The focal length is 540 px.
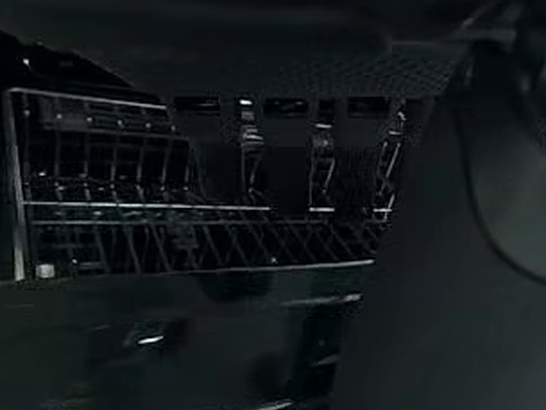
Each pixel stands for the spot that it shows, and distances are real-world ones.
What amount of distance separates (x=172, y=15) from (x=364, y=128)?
71mm

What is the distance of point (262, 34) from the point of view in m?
0.064

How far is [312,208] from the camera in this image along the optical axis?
0.604 ft

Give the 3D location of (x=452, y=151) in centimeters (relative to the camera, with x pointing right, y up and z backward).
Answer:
(2.2, 0.7, -6.5)

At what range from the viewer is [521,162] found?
0.059 meters

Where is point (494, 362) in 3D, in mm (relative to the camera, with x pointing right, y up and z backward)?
(29, -21, -69)

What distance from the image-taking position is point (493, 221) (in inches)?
2.45

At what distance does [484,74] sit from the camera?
64mm

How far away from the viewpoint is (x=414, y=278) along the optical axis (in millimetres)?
74

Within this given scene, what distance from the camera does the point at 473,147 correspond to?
6.2 cm

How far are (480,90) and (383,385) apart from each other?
0.048 m

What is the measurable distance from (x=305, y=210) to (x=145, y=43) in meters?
0.123

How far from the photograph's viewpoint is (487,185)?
62 mm

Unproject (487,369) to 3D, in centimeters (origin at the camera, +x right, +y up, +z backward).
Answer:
(2.8, -2.2, -7.0)

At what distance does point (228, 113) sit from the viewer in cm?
11.5
